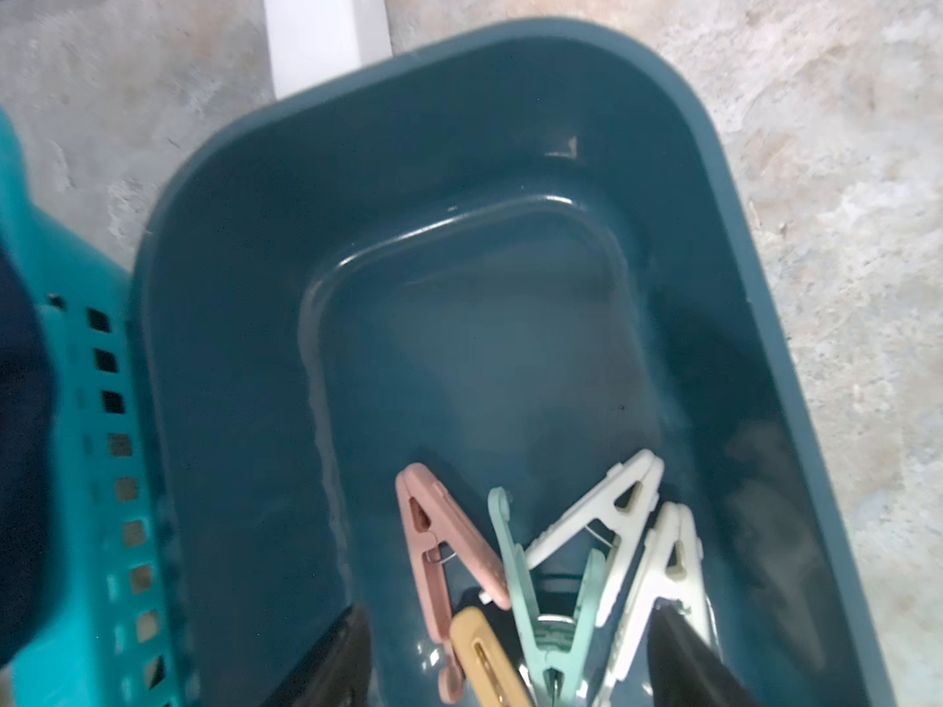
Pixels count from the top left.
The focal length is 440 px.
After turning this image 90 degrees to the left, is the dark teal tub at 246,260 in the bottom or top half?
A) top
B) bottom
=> B
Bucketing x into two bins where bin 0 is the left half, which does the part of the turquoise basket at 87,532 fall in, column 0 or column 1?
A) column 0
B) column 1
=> A
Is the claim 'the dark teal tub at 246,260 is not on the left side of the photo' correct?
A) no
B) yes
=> A
